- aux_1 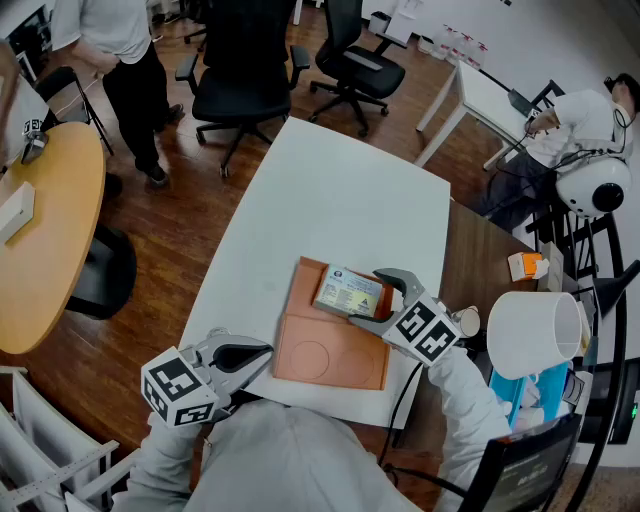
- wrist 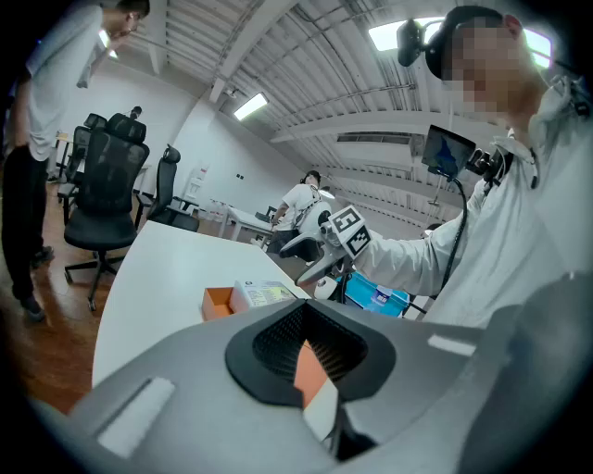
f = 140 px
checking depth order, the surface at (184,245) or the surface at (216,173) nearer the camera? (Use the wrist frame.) The surface at (184,245).
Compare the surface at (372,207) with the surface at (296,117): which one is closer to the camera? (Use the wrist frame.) The surface at (296,117).
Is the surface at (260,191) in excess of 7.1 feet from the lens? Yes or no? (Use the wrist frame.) Yes.
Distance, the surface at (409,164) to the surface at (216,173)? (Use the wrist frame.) 13.2 feet.
